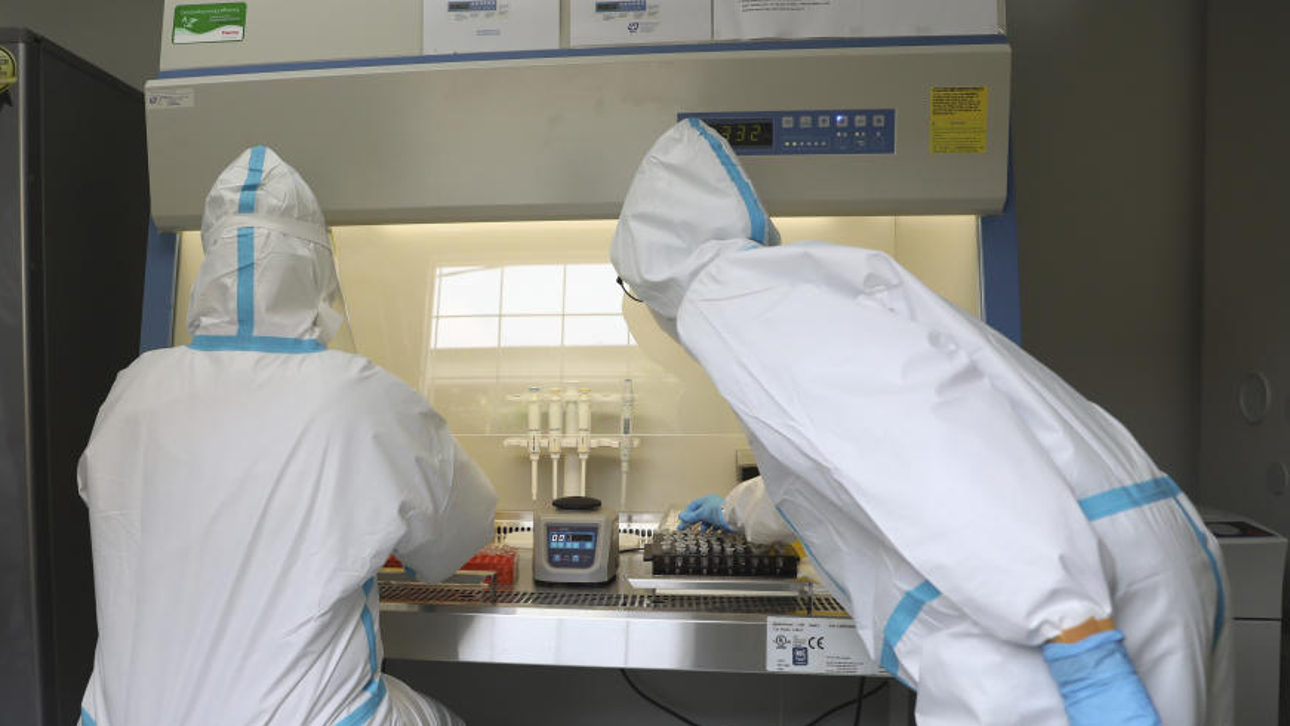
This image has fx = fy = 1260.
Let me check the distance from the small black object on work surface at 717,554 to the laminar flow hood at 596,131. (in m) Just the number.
0.69
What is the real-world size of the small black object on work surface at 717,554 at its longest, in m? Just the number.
0.24
